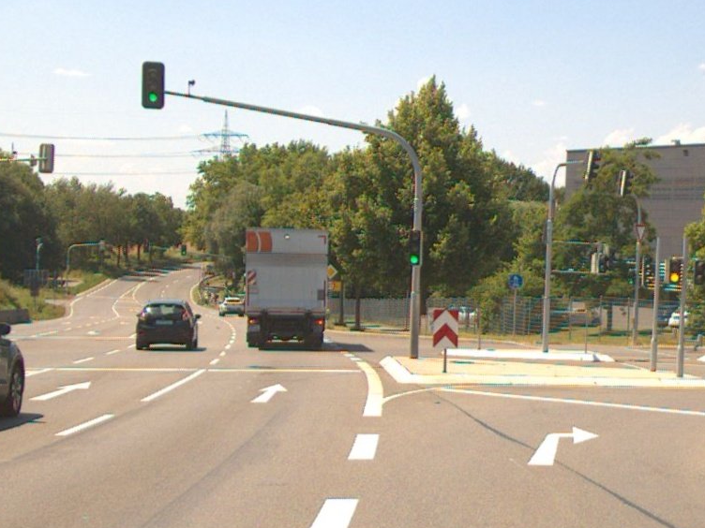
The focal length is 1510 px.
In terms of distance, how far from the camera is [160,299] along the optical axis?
4522cm

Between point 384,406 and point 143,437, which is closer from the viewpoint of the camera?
point 143,437

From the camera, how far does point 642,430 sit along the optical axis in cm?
1871

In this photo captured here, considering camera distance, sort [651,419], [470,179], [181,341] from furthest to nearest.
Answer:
1. [470,179]
2. [181,341]
3. [651,419]

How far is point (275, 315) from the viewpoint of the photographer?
47237mm

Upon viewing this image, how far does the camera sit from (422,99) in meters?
72.0

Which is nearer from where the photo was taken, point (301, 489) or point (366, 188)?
point (301, 489)

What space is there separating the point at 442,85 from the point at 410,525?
62497mm

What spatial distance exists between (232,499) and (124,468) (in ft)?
8.41

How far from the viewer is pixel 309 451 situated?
15.6 m

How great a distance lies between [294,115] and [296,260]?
414 inches

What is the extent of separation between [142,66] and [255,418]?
18102 millimetres

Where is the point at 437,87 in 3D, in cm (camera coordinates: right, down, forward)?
(403, -795, 7190)

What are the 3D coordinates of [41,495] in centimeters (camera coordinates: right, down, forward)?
(-238, 171, 1204)

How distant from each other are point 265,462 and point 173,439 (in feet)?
8.75

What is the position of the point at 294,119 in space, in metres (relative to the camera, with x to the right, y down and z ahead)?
(-1.36, -3.35, 37.23)

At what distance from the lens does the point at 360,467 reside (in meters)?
14.2

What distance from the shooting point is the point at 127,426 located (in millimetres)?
18904

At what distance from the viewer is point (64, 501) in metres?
11.8

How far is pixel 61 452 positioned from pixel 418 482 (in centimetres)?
444

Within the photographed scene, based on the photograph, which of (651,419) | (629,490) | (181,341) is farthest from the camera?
(181,341)

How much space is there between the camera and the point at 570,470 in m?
13.9

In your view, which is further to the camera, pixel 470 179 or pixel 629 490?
pixel 470 179
